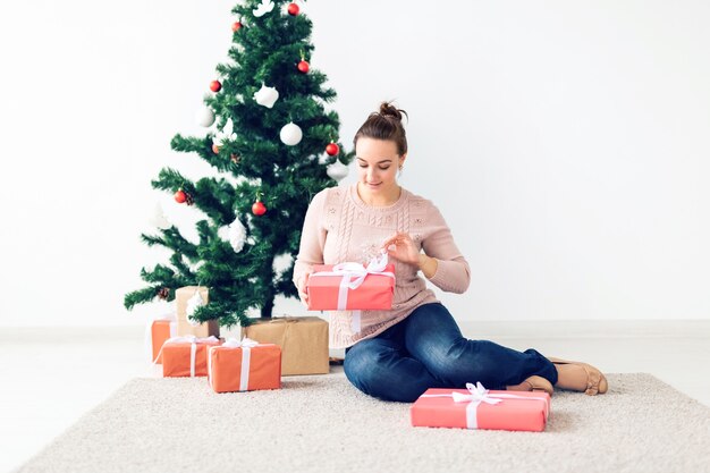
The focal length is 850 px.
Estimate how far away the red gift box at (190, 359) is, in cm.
275.8
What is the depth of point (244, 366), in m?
2.525
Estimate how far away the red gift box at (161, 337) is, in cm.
310.5
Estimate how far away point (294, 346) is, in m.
2.887
